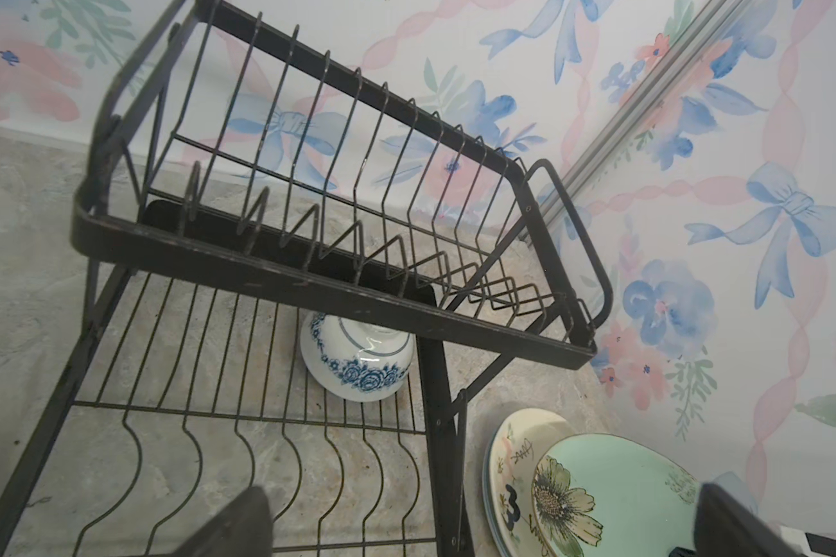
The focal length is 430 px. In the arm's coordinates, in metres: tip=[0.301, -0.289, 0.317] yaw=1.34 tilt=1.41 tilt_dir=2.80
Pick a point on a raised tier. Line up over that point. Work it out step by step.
Raised tier: pixel (311, 282)
Spot straight below the gripper: below the picture
Offset right in the picture: about -0.047 m
Offset up in the picture: about 0.094 m
Picture right, in the arm's axes = (cos(yaw), sin(yaw)) = (cos(1.34), sin(1.34)) = (0.229, 0.973)
Picture up, in the arm's axes = (-sin(yaw), cos(yaw)) = (-0.973, 0.229)
Move = offset right * picture right + offset up * picture up = -0.047 * (0.229, 0.973) + 0.094 * (-0.973, 0.229) = (-0.102, -0.024) m
Goal = tip + move = (0.301, -0.289) + (-0.102, -0.024) = (0.199, -0.313) m
Length of the move = sqrt((-0.102)^2 + (-0.024)^2) = 0.105 m
Lined up to begin with (within 0.02 m)? 0.105 >= 0.02, so no
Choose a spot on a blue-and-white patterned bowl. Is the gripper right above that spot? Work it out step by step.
Blue-and-white patterned bowl: pixel (356, 360)
Spot straight below the gripper: below the picture
Offset right in the picture: about 0.023 m
Offset up in the picture: about 0.216 m
Picture right, in the arm's axes = (cos(yaw), sin(yaw)) = (cos(1.34), sin(1.34)) = (0.229, 0.973)
Picture up, in the arm's axes = (-sin(yaw), cos(yaw)) = (-0.973, 0.229)
Move = offset right * picture right + offset up * picture up = 0.023 * (0.229, 0.973) + 0.216 * (-0.973, 0.229) = (-0.205, 0.072) m
Goal = tip + move = (0.301, -0.289) + (-0.205, 0.072) = (0.096, -0.217) m
Length of the move = sqrt((-0.205)^2 + 0.072^2) = 0.217 m
Lined up (within 0.02 m)? 0.217 >= 0.02, so no
